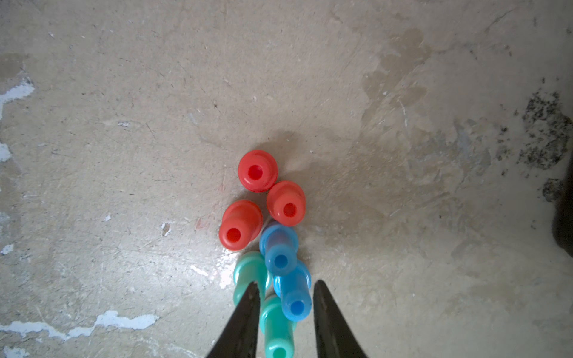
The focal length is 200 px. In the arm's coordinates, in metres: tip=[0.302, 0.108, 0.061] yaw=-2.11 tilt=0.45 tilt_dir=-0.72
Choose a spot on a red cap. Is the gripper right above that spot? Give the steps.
Red cap: pixel (257, 164)
Spot straight below the gripper: (283, 275)
Offset right in the image: about -0.016 m
Offset up in the image: about 0.057 m
Image right, in the arm's axes = (cos(yaw), sin(yaw)) = (cos(-2.11), sin(-2.11)) = (-0.513, -0.858)
Image up, in the arm's axes = (-sin(yaw), cos(yaw)) = (0.858, -0.513)
Move = offset right * image right + offset up * image up = -0.016 * (-0.513, -0.858) + 0.057 * (0.858, -0.513) = (0.057, -0.016) m
Target = tip + move = (0.302, 0.108) + (0.057, -0.016) = (0.359, 0.092) m
Distance to move = sqrt(0.057^2 + (-0.016)^2) = 0.059 m
Lined up (within 0.02 m)? 0.059 >= 0.02, so no
